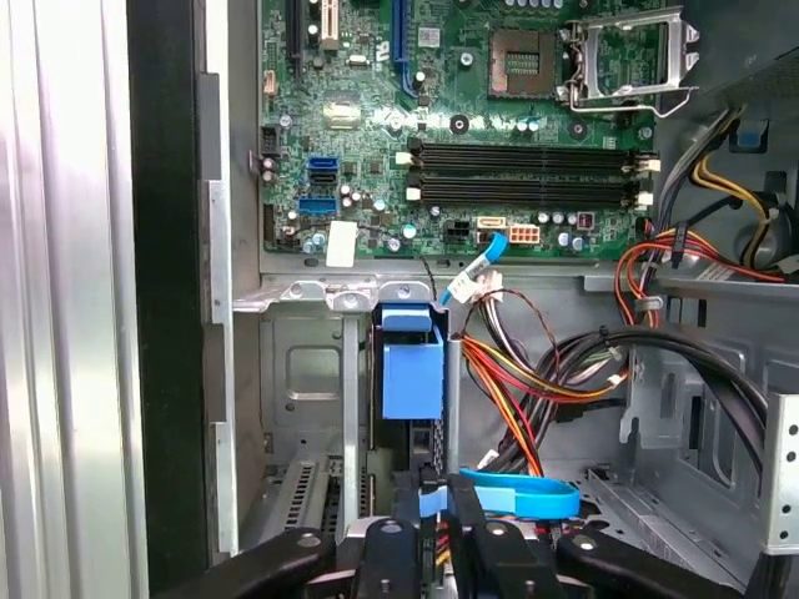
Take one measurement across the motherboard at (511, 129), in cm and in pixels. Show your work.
True size: about 23.9 cm
Edge pixels: (261, 129), (653, 129)
Apparent size = 653 - 261 = 392 px
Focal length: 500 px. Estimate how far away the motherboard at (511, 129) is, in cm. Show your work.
Depth = focal length * true size / apparent size = 500 * 23.9 / 392 = 30.5 cm
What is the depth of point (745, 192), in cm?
26.2
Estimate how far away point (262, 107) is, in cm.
28.9
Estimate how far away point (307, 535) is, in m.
0.108
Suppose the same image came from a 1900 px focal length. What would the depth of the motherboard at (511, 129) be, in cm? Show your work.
Depth = focal length * true size / apparent size = 1900 * 23.9 / 392 = 115.8 cm
